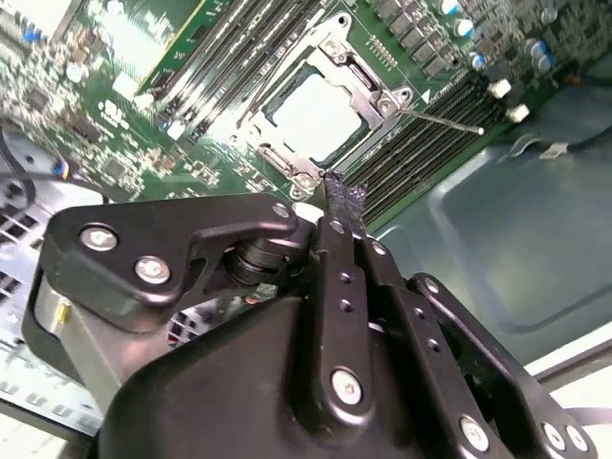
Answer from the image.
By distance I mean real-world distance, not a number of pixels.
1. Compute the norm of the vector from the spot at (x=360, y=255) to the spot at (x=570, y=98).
7.3 inches
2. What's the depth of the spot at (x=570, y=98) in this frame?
8.5 inches
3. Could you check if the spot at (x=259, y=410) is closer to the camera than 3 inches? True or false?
True
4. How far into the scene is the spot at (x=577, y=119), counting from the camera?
8.0 inches
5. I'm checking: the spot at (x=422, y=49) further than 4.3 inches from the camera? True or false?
True
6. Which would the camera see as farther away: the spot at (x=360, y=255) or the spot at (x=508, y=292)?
The spot at (x=508, y=292)
